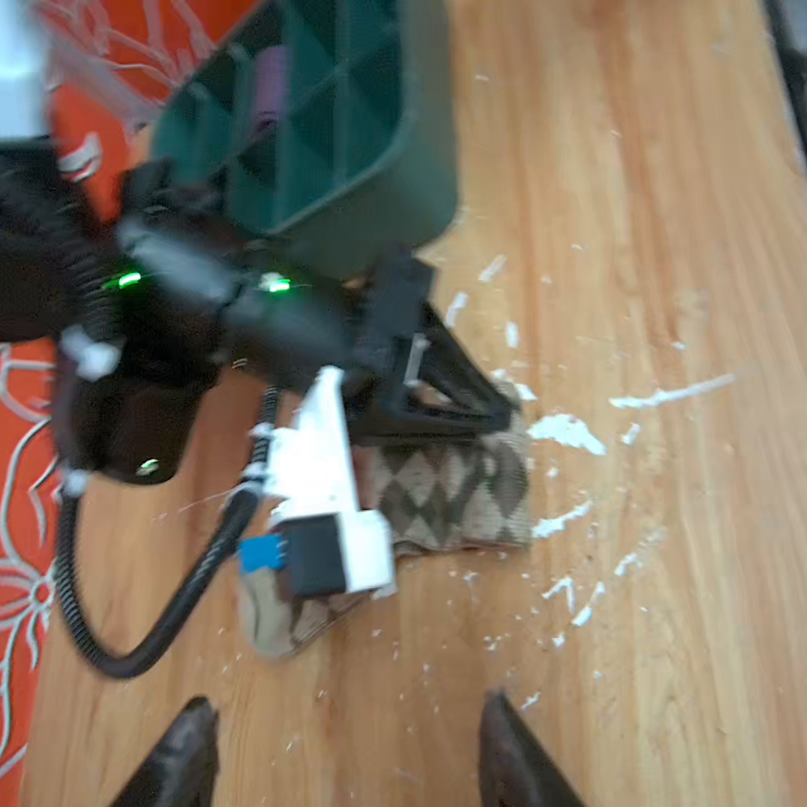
Measuring the argyle sock @ (457, 492)'s sideways offset from the gripper along the camera's right-to-left axis, is it positive or negative?
negative
If a wipe transition reveals the image starting from the left edge, is the gripper revealed before or after the argyle sock @ (457, 492)?
before
